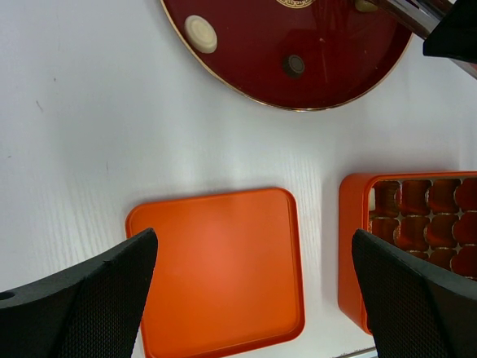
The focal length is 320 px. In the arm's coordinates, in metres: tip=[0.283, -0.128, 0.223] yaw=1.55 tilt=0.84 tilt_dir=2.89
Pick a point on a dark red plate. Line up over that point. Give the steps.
Dark red plate: at (347, 48)
Where the gripper would land: (208, 202)
Error right in the image ≈ 0.162 m
Error up in the image ≈ 0.177 m
Image right, in the arm's axes = (cos(yaw), sin(yaw)) = (cos(1.55), sin(1.55)) = (0.021, 1.000)
Image up, in the arm's axes = (-sin(yaw), cos(yaw)) = (-1.000, 0.021)
Move = error right × image right + error up × image up = 0.162 × (0.021, 1.000) + 0.177 × (-1.000, 0.021) = (-0.174, 0.166) m
New position = tip + move = (0.283, -0.128) + (-0.174, 0.166) = (0.109, 0.038) m
Distance to move = √((-0.174)² + 0.166²) = 0.240 m
Lined up before the move (within 0.02 m)? 0.240 ≥ 0.02, so no
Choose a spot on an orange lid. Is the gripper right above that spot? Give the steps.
Orange lid: at (225, 295)
Where the gripper would land: (208, 202)
Error right in the image ≈ 0.018 m
Error up in the image ≈ -0.107 m
Image right, in the arm's axes = (cos(yaw), sin(yaw)) = (cos(1.55), sin(1.55)) = (0.021, 1.000)
Image up, in the arm's axes = (-sin(yaw), cos(yaw)) = (-1.000, 0.021)
Move = error right × image right + error up × image up = 0.018 × (0.021, 1.000) + (-0.107) × (-1.000, 0.021) = (0.107, 0.016) m
New position = tip + move = (0.283, -0.128) + (0.107, 0.016) = (0.390, -0.112) m
Distance to move = √(0.107² + 0.016²) = 0.108 m
Lined up (within 0.02 m)? 0.108 ≥ 0.02, so no
